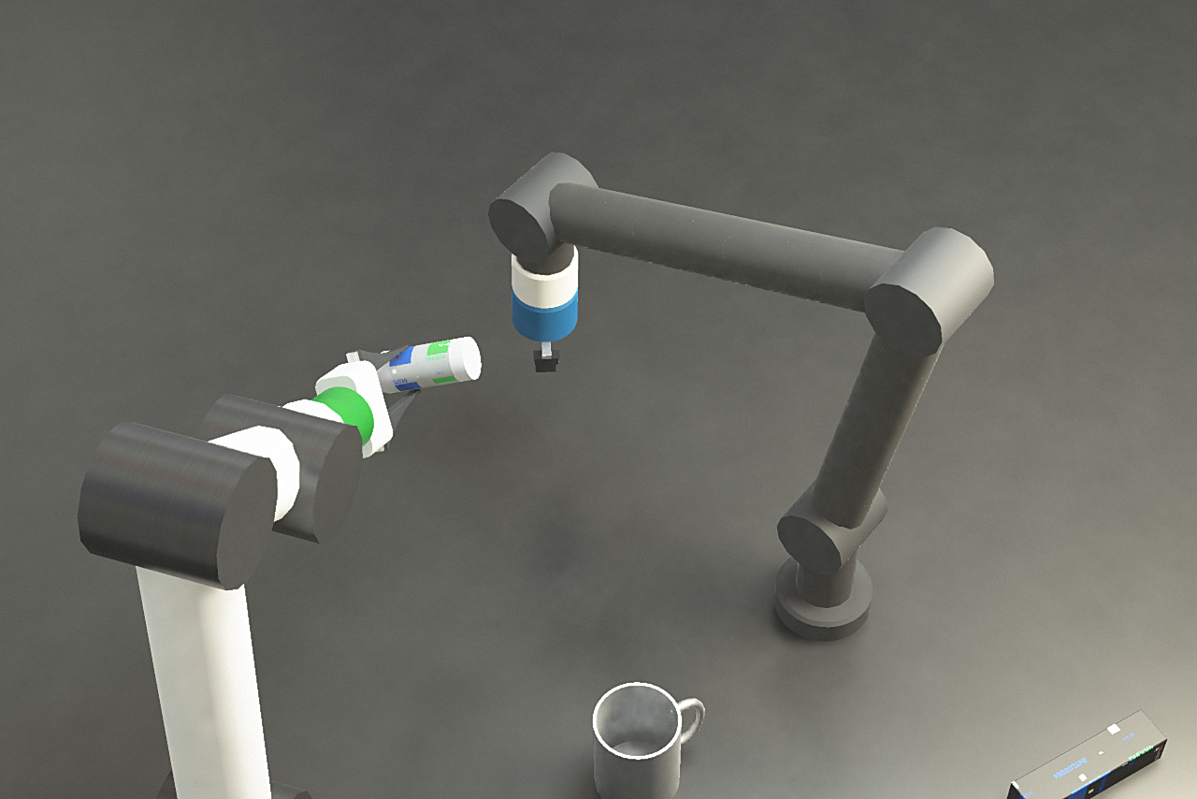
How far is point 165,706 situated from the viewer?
1728 mm

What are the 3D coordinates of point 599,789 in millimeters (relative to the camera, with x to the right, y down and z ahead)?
(1, 400, 2093)

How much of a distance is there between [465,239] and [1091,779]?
1060mm

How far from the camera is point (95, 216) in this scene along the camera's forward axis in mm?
2668

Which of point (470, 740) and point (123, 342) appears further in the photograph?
point (123, 342)

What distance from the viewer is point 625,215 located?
2011mm

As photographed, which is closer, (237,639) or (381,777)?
(237,639)

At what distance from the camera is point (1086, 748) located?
6.847 feet

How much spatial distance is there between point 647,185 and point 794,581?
2.239ft

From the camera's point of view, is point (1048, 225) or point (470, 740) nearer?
point (470, 740)

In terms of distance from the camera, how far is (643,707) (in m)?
2.09

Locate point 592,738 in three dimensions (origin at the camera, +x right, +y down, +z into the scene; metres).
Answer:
(-0.006, 0.357, 2.147)

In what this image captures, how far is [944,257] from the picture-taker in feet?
5.87

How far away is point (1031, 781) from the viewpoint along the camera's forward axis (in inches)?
81.23

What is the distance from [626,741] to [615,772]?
0.11m

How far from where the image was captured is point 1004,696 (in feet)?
7.13

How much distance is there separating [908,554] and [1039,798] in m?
0.35

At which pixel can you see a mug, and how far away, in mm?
(640, 733), 2130 mm
